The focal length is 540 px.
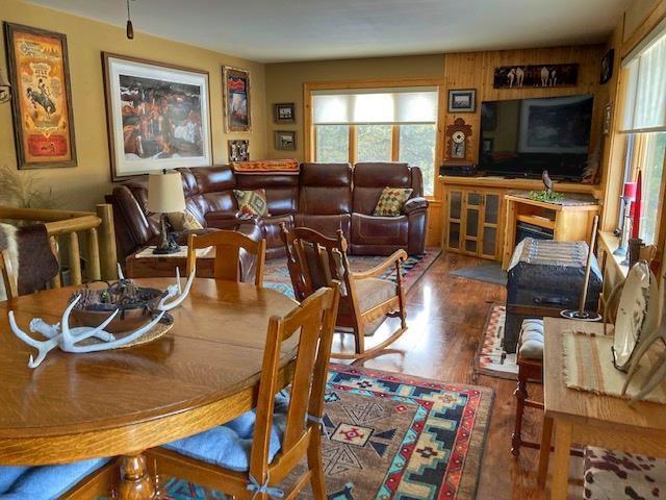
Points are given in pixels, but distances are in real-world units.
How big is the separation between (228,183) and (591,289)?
4469 millimetres

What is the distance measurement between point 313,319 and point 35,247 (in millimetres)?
2028

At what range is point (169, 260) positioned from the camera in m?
3.91

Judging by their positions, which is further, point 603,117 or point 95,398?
point 603,117

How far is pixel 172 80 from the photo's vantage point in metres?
5.85

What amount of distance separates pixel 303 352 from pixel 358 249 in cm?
481

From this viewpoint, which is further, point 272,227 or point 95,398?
point 272,227

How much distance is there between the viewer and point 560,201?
4930mm

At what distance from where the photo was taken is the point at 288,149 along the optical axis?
7648mm

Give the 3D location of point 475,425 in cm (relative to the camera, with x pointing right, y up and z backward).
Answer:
(67, -83, -254)

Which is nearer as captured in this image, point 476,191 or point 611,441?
point 611,441

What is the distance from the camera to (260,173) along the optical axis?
6.71 m

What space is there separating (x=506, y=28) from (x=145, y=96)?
11.9 feet

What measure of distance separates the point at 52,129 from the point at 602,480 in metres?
4.62

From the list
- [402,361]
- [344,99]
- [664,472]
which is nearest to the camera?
[664,472]

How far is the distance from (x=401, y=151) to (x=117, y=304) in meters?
5.82

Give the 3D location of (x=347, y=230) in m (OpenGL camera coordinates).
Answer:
(0.16, 0.23, -6.29)

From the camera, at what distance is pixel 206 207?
5969 millimetres

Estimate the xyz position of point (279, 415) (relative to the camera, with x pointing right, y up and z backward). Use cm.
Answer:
(-17, -52, -170)

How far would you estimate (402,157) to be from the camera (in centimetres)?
714

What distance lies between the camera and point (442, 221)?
681 cm

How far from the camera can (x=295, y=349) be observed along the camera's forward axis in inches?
63.1

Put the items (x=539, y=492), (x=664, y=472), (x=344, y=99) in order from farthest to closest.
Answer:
(x=344, y=99), (x=539, y=492), (x=664, y=472)
